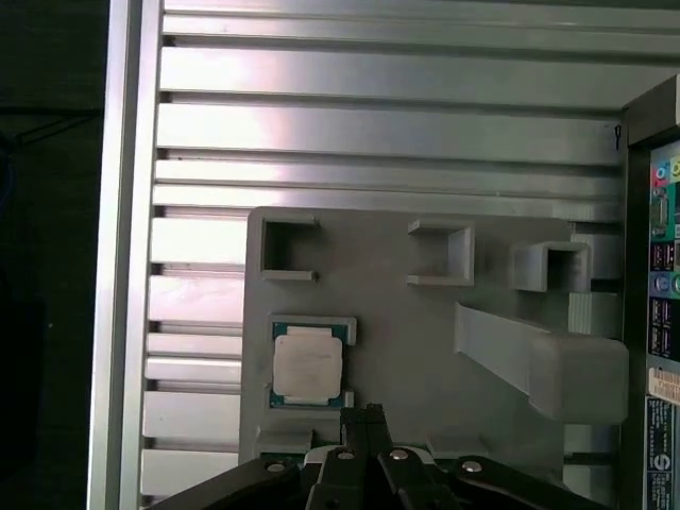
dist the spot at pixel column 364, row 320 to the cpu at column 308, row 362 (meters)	0.047
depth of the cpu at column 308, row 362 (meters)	0.267
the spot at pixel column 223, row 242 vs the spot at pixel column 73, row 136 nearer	spot at pixel column 223, row 242
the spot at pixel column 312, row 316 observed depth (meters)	0.282
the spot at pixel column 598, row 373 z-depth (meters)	0.142
